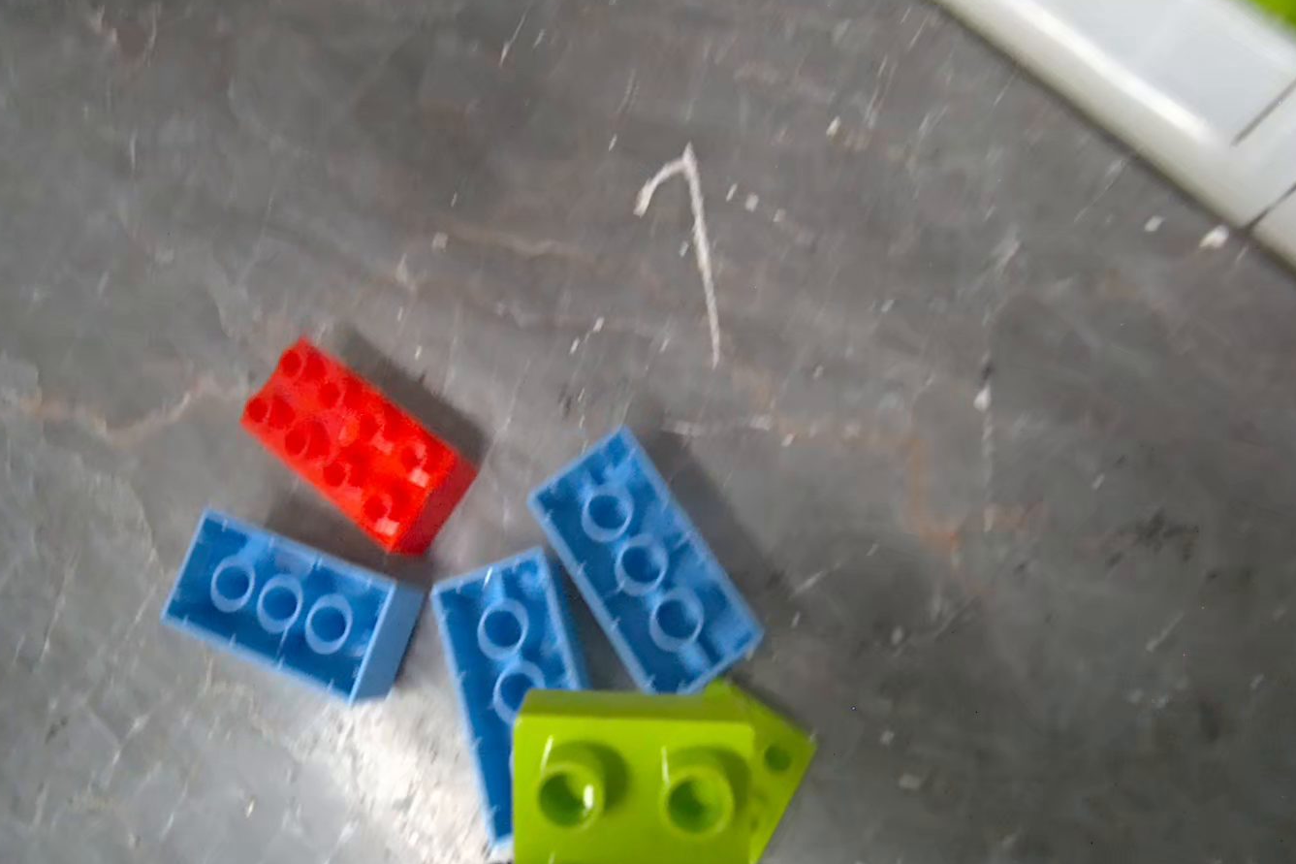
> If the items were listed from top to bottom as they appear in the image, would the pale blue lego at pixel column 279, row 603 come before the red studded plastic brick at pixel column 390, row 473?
No.
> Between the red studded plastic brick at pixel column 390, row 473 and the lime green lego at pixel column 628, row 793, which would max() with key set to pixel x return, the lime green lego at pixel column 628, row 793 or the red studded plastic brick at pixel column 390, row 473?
The lime green lego.
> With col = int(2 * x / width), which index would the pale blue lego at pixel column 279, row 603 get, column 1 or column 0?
Column 0.
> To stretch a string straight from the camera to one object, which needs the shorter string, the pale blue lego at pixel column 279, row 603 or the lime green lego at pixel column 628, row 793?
The lime green lego.
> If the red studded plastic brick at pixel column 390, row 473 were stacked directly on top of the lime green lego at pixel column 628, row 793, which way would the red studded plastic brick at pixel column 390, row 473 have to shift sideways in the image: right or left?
Right.
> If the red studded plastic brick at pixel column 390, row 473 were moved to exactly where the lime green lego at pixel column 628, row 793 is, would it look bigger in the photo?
Yes.
